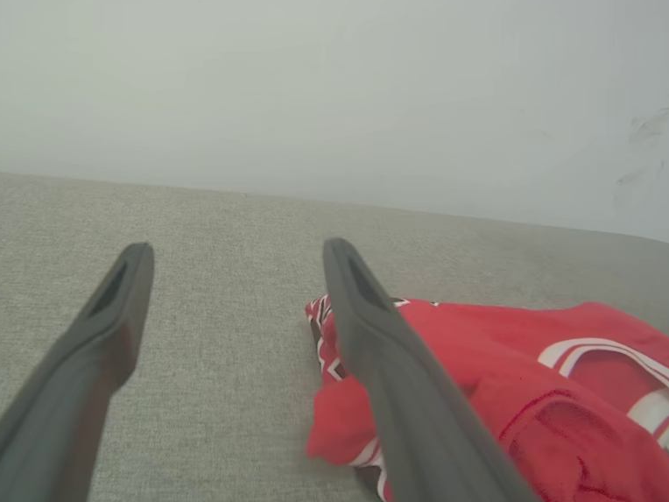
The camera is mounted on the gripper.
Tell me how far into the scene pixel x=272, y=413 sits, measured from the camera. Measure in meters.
approx. 0.229 m

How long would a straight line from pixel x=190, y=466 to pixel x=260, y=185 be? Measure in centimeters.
approx. 48.3 cm

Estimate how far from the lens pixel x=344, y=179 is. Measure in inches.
approx. 26.1 in

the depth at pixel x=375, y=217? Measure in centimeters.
approx. 46.5 cm

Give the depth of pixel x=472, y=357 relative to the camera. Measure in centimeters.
approx. 20.1 cm

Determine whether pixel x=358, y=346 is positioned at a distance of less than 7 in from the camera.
yes

